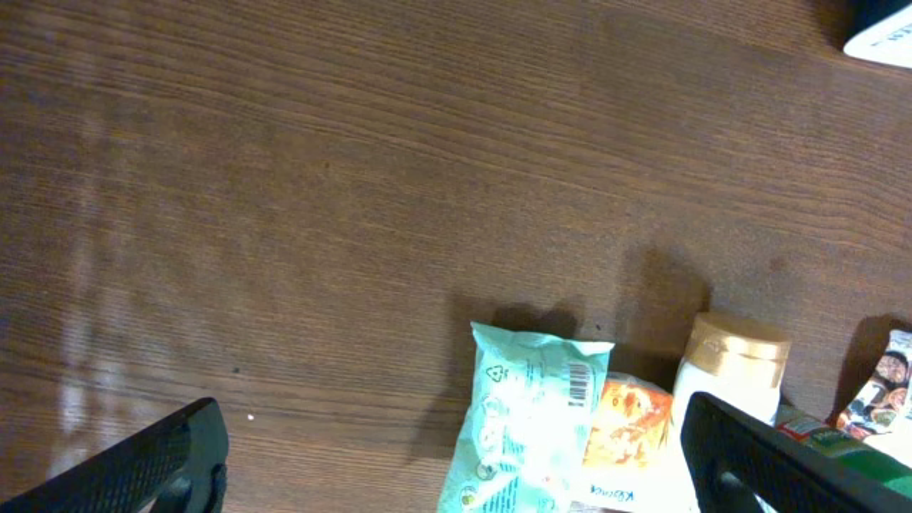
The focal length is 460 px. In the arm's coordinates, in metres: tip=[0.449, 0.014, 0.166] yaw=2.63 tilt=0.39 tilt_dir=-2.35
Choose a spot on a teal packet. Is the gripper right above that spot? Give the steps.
Teal packet: at (539, 371)
Spot straight below the gripper: (422, 291)
Offset right in the picture ~ 0.061 m
Offset up in the picture ~ -0.038 m
Picture right, in the arm's axes = (cos(yaw), sin(yaw)) = (cos(2.63), sin(2.63)) = (-0.872, 0.490)
Picture up, in the arm's axes = (-sin(yaw), cos(yaw)) = (-0.490, -0.872)
Move = offset right * picture right + offset up * picture up = 0.061 * (-0.872, 0.490) + (-0.038) * (-0.490, -0.872) = (-0.035, 0.063) m
Goal = tip + move = (0.449, 0.014) + (-0.035, 0.063) = (0.414, 0.077) m
Distance to move = sqrt((-0.035)**2 + 0.063**2) = 0.072 m
Lined up (within 0.02 m)? 0.072 >= 0.02, so no
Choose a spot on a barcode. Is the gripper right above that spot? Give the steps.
Barcode: at (577, 369)
Spot straight below the gripper: (422, 291)
Offset right in the picture ~ 0.084 m
Offset up in the picture ~ -0.039 m
Picture right, in the arm's axes = (cos(yaw), sin(yaw)) = (cos(2.63), sin(2.63)) = (-0.872, 0.490)
Picture up, in the arm's axes = (-sin(yaw), cos(yaw)) = (-0.490, -0.872)
Move = offset right * picture right + offset up * picture up = 0.084 * (-0.872, 0.490) + (-0.039) * (-0.490, -0.872) = (-0.054, 0.075) m
Goal = tip + move = (0.449, 0.014) + (-0.054, 0.075) = (0.395, 0.089) m
Distance to move = sqrt((-0.054)**2 + 0.075**2) = 0.092 m
Lined up (within 0.02 m)? 0.092 >= 0.02, so no
